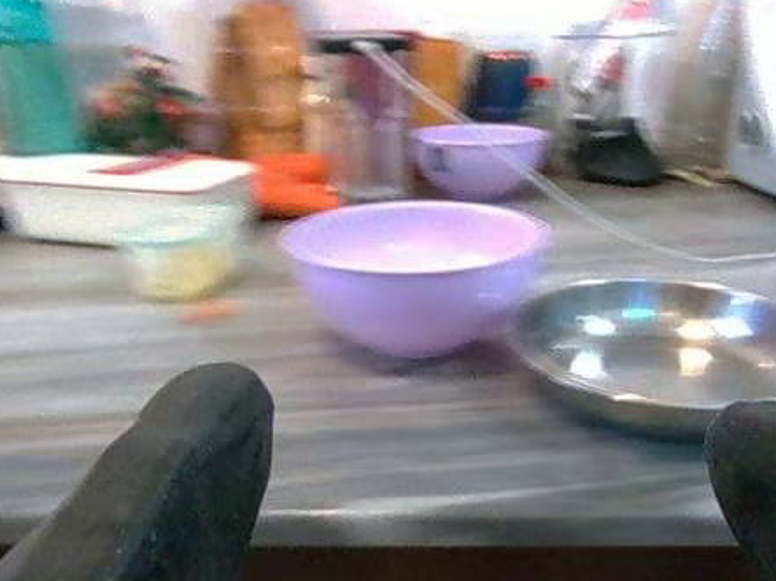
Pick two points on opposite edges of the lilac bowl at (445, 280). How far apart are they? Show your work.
True span ≈ 12.1 cm
Edge pixels: (298, 280), (531, 280)
Apparent span = 531 − 298 = 233 px
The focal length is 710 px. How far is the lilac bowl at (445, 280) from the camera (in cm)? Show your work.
Distance from the camera = focal length × true span ÷ apparent span = 710 × 12.1 ÷ 233 = 36.9 cm
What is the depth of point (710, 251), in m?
0.58
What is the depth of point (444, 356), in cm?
39.4
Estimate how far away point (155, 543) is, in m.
0.06
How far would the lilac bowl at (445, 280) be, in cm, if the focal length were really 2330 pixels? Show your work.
Distance from the camera = focal length × true span ÷ apparent span = 2330 × 12.1 ÷ 233 = 121.0 cm
